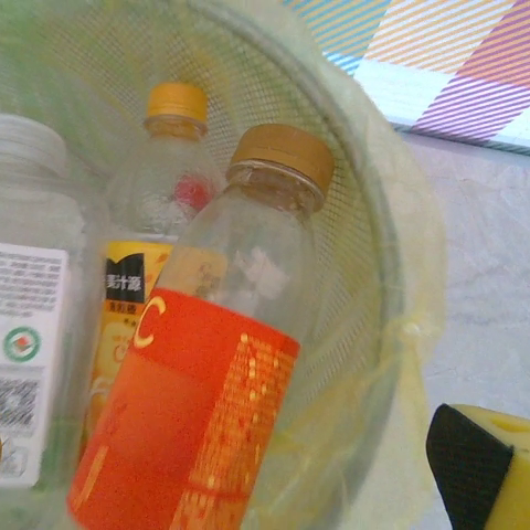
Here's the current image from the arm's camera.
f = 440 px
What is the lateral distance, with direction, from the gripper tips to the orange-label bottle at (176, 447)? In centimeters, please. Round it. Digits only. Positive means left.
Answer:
1
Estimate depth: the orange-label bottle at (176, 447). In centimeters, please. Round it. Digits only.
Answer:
13
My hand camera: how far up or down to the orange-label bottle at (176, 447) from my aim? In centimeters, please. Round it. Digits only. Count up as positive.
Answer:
-3
